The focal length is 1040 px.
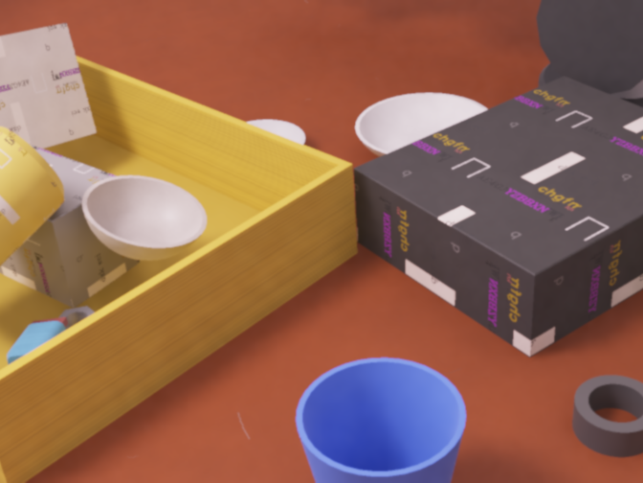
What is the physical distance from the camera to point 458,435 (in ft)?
1.630

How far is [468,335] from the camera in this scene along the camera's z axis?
26.61 inches

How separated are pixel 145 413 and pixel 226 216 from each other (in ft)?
0.720

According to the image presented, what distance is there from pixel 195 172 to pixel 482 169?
25.2cm

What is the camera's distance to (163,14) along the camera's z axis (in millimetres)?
1187

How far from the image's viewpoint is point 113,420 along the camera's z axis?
63.1 centimetres

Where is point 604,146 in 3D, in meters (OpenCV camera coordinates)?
(0.201, -0.068, 0.739)

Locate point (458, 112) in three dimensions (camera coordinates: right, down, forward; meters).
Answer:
(0.119, -0.112, 0.901)

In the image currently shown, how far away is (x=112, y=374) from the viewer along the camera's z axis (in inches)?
24.27

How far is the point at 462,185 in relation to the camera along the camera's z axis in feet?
2.321

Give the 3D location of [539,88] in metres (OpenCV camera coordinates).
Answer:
(0.172, -0.121, 0.822)

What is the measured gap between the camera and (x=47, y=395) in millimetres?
583

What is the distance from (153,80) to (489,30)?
0.353m

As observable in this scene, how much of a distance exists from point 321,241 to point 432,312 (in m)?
0.092

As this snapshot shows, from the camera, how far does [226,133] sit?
79.8 cm

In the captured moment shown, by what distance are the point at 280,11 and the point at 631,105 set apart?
1.638 feet

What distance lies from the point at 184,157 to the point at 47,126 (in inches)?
4.39

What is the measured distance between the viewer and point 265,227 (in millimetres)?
675
